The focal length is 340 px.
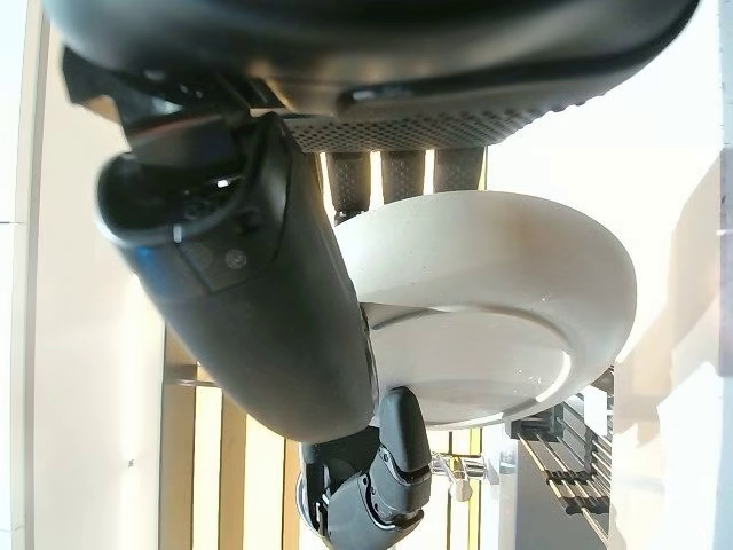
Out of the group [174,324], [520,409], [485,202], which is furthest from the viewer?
[520,409]

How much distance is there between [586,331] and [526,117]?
112 millimetres

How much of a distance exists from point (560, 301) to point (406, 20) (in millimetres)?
115

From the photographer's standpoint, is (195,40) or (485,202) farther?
(485,202)

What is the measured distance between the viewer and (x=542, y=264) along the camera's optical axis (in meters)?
0.116

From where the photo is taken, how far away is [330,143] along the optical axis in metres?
0.084

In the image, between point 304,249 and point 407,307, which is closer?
point 304,249

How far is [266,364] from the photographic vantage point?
69 millimetres

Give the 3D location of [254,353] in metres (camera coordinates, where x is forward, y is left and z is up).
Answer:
(0.067, 0.022, -0.013)

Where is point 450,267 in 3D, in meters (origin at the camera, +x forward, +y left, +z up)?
(0.111, -0.027, 0.006)

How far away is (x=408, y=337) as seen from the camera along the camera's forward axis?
5.60 inches

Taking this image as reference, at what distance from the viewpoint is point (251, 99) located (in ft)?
0.168

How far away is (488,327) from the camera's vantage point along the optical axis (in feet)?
0.440

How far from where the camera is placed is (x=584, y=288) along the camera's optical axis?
0.127m

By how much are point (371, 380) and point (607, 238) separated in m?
0.099

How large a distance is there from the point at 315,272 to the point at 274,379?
27 mm

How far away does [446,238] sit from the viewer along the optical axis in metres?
0.112
